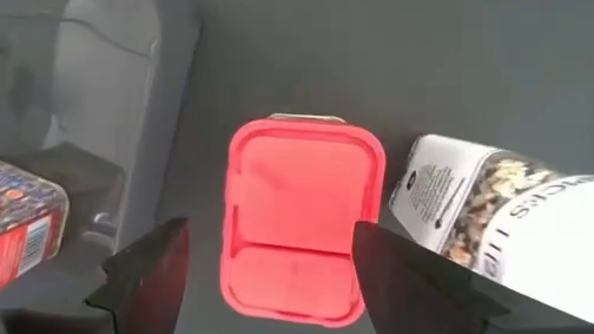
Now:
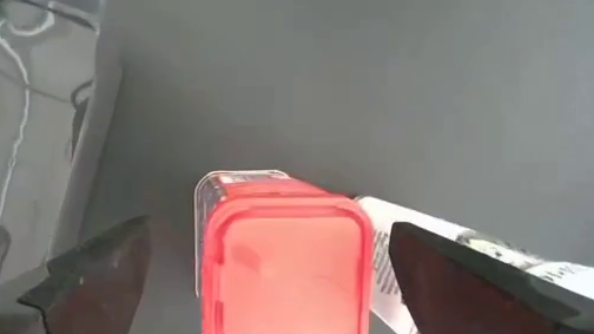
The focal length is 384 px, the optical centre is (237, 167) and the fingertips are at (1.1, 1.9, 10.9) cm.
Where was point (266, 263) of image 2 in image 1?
[279, 178]
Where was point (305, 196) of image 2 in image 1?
[321, 123]
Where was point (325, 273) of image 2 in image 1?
[334, 194]
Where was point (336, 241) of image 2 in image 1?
[345, 165]
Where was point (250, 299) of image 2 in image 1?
[263, 207]
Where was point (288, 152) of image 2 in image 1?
[363, 98]
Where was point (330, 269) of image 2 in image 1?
[338, 191]
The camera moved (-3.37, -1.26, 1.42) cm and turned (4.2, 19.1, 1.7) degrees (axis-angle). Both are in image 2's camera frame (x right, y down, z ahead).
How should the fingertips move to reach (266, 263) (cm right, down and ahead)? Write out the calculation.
Same point in image 1: (279, 178)
Lens distortion: small
Without the rotation = (279, 178) rotated by (-4.2, -19.1, -1.7) degrees = (150, 208)
Parallax in x = 150 - 266 = -116 px
Pixels from centre = 150 - 237 = -87 px
Depth = (focal length * move right - pixels from centre * move ahead) / parallax = (384 * (-3.37) - (-87) * 1.42) / (-116) = (-1294.08 - (-123.54)) / (-116) = -1170.54 / (-116) = 10.1 cm
Right of the camera = (x - centre x) * depth / focal length = (266 - 237) * 10.1 / 384 = 0.8 cm
Down from the camera = (y - centre y) * depth / focal length = (263 - 167) * 10.1 / 384 = 2.5 cm
From the fingertips = (right, down, depth) - fingertips = (0.8, 2.5, 10.1) - (1.1, 1.9, 10.9) = (-0.3, 0.6, -0.8) cm
Would the fingertips close on that exact spot? yes
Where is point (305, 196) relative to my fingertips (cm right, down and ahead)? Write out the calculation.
Same point in image 1: (321, 123)
Lens distortion: small
Without the rotation = (321, 123) rotated by (-4.2, -19.1, -1.7) degrees = (190, 152)
Parallax in x = 190 - 305 = -115 px
Pixels from centre = 190 - 237 = -47 px
Depth = (focal length * move right - pixels from centre * move ahead) / parallax = (384 * (-3.37) - (-47) * 1.42) / (-115) = (-1294.08 - (-66.74)) / (-115) = -1227.34 / (-115) = 10.7 cm
Right of the camera = (x - centre x) * depth / focal length = (305 - 237) * 10.7 / 384 = 1.9 cm
Down from the camera = (y - centre y) * depth / focal length = (196 - 167) * 10.7 / 384 = 0.8 cm
From the fingertips = (right, down, depth) - fingertips = (1.9, 0.8, 10.7) - (1.1, 1.9, 10.9) = (0.8, -1.1, -0.2) cm
Would the fingertips close on that exact spot? maybe
